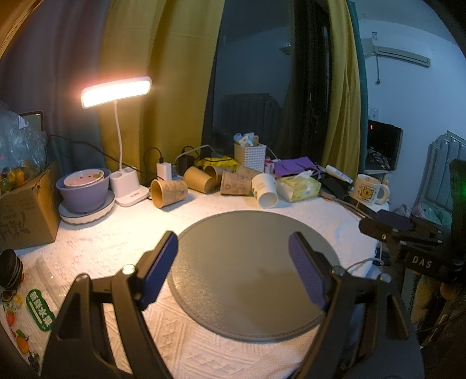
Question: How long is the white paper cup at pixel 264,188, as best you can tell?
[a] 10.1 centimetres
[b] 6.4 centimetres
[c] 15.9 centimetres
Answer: a

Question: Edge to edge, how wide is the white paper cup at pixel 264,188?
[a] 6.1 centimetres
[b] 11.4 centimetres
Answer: a

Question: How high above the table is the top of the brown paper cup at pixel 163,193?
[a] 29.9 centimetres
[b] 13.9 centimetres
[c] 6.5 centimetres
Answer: c

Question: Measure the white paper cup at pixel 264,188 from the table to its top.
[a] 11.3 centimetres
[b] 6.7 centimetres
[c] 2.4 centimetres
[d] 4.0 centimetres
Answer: b

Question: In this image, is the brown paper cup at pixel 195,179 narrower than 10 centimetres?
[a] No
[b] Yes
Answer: b

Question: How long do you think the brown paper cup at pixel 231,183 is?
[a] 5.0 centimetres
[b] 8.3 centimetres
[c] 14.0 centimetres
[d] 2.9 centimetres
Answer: b

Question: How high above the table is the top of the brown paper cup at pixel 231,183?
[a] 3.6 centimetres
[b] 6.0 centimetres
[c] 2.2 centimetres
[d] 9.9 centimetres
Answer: b

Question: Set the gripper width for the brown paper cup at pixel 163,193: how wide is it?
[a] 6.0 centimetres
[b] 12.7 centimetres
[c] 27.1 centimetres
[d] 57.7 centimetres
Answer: a

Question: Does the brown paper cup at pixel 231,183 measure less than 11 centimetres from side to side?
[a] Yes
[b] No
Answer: a

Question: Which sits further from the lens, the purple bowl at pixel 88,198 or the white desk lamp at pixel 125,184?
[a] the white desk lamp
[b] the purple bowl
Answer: a

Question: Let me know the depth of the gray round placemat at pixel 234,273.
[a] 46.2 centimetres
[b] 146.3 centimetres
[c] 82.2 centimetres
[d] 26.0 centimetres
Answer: d

